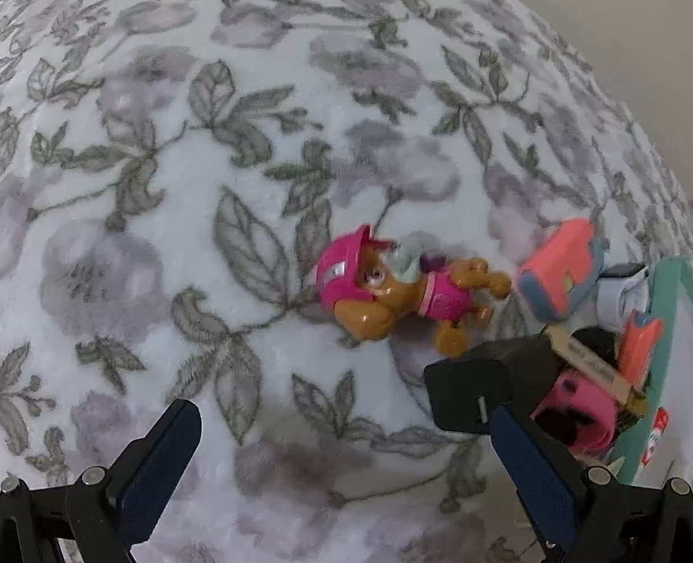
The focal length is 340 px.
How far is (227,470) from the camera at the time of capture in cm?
12.6

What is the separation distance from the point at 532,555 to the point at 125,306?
0.924ft

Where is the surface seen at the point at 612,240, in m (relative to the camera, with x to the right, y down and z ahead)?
(0.210, -0.037, 0.210)

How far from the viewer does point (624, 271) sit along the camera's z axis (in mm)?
179

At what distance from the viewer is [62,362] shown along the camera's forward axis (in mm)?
116

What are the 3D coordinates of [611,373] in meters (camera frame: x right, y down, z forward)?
(0.139, 0.045, 0.135)

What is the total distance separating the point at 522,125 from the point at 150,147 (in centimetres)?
23.8

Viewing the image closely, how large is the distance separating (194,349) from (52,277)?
86 mm

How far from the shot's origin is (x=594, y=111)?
9.60 inches

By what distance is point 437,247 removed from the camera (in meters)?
0.169

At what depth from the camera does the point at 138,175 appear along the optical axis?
0.141 meters

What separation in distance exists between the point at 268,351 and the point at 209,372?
0.090 ft

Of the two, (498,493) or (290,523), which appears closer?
(290,523)

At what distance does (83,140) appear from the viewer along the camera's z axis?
0.137m

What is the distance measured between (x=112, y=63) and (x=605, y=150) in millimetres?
396

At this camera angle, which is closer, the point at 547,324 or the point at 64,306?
the point at 64,306

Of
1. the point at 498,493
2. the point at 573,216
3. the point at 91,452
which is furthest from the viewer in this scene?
the point at 573,216

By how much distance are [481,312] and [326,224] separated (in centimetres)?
8.1

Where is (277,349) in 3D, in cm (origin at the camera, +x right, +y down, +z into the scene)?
(-2.9, 2.9, 14.2)

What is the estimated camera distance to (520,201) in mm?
190

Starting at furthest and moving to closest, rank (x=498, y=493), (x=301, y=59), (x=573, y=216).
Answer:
(x=573, y=216) → (x=301, y=59) → (x=498, y=493)

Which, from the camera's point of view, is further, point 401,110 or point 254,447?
point 401,110

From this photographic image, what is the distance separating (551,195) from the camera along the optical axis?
7.81 inches
